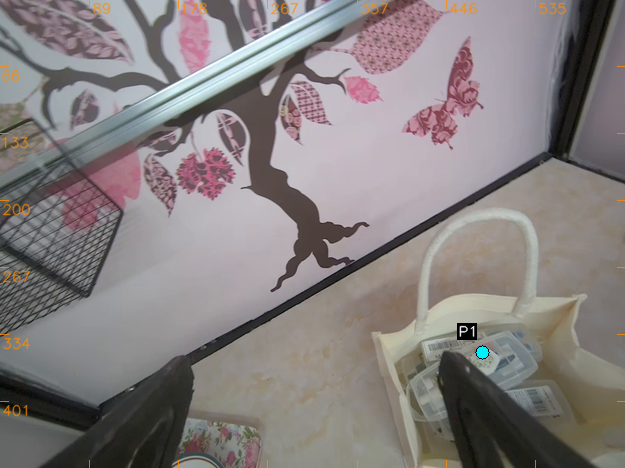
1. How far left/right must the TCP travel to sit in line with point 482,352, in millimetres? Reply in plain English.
193 mm right.
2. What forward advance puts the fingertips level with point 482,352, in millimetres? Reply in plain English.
Something like 141 mm.
